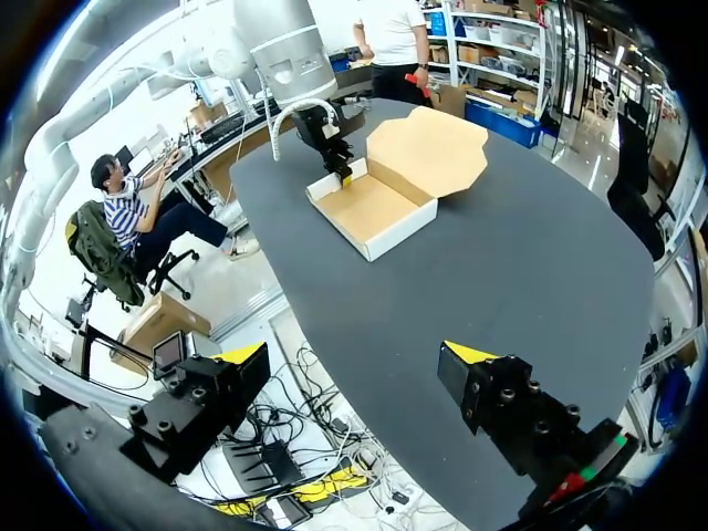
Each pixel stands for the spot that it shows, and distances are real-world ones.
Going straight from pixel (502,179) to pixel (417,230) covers 0.247 meters.
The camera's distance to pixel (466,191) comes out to 0.390 meters.
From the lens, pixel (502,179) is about 0.395 meters away.
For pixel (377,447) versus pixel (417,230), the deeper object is pixel (377,447).
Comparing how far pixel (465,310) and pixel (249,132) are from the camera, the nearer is pixel (465,310).
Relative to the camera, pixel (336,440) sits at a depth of 0.742 meters.
